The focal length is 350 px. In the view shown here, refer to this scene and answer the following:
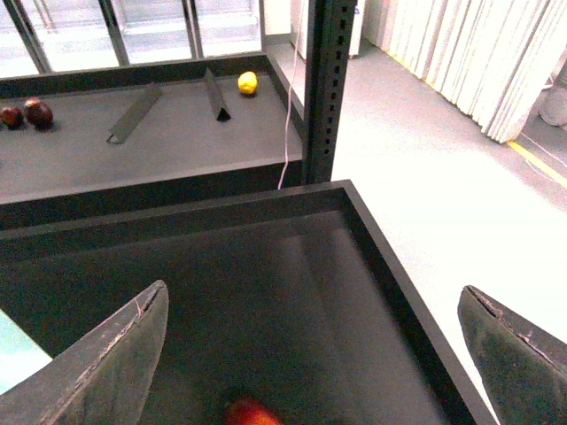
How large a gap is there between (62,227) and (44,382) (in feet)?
2.550

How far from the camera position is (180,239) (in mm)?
784

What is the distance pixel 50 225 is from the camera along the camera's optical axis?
72.7cm

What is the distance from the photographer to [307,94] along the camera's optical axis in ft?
2.399

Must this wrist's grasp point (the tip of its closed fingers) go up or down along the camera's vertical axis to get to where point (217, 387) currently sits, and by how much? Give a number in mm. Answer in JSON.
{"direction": "down", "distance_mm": 243}

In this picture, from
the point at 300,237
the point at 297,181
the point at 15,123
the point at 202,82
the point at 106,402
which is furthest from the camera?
the point at 202,82

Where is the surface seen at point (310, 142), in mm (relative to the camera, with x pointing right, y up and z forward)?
(61, 166, 794)

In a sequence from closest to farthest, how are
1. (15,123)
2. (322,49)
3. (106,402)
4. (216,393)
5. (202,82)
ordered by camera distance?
(106,402)
(216,393)
(322,49)
(15,123)
(202,82)

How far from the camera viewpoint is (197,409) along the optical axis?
52.0 cm

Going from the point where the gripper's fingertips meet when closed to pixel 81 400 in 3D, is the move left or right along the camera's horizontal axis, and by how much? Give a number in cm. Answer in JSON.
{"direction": "left", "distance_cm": 4.4}

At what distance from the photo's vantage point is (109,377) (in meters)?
0.071

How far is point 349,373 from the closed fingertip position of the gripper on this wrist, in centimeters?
52.7

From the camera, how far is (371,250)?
70.0cm

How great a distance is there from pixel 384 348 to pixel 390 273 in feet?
0.426

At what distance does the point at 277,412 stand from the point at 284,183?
0.534 meters

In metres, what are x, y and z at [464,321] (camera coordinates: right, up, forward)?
(0.049, -0.029, 0.096)

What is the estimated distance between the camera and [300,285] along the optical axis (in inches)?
27.29

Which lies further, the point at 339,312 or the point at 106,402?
the point at 339,312

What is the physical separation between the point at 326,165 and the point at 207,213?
29.1 centimetres

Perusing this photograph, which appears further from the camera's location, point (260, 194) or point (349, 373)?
point (260, 194)

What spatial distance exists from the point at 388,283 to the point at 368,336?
0.104m

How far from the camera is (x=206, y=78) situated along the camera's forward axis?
135.8 centimetres

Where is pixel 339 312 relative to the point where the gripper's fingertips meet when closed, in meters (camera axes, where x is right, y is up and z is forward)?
(0.096, -0.153, 0.549)

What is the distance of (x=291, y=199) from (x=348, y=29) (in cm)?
35.7

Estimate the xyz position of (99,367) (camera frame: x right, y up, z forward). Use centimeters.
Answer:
(-3.6, -2.9, 6.8)

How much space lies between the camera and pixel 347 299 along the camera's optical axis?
0.668 meters

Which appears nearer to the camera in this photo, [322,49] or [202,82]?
[322,49]
